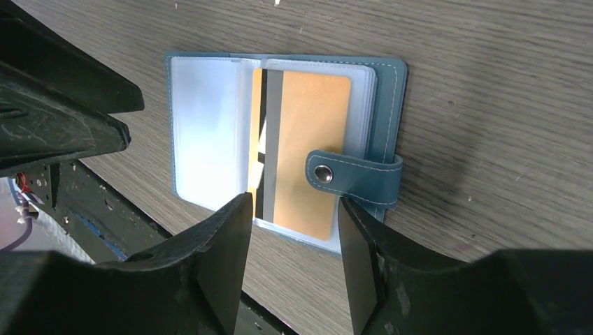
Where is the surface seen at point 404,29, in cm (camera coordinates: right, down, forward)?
(4.5, -6.0, 12.9)

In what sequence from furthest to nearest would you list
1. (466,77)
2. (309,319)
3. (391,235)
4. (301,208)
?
1. (309,319)
2. (301,208)
3. (466,77)
4. (391,235)

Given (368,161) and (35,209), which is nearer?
(368,161)

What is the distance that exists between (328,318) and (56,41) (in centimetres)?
20.7

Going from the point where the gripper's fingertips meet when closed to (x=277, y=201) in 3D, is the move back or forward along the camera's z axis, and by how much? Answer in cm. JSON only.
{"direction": "forward", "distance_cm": 2.2}

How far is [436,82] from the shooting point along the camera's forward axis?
0.416 feet

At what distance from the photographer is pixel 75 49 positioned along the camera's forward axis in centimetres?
14.8

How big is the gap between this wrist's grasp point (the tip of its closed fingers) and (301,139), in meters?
0.033

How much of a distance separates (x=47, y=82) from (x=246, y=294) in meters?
0.177

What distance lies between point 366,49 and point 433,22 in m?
0.029

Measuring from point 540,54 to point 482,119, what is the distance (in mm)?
28

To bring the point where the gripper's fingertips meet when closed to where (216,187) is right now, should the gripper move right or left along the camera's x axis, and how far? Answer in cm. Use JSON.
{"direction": "left", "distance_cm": 5.0}

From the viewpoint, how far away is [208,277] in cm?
7.9

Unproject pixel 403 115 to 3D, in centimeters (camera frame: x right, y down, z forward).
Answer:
(4.8, -2.4, 13.7)

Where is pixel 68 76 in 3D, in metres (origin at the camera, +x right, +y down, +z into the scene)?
(-0.115, -0.046, 0.149)

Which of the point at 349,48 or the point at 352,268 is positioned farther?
the point at 349,48

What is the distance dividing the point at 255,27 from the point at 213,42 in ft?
0.111

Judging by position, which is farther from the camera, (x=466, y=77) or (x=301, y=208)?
(x=301, y=208)

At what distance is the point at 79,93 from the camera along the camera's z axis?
155 mm

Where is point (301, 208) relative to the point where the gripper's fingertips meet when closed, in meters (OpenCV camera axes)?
(0.005, 0.005, 0.014)

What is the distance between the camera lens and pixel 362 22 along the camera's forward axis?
0.137 meters

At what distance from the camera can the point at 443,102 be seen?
5.00 inches

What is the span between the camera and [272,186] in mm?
171

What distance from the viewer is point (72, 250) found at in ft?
1.199

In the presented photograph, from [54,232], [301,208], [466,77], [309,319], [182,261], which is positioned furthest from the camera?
[54,232]

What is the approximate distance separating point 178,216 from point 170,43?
0.427ft

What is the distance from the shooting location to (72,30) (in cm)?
26.7
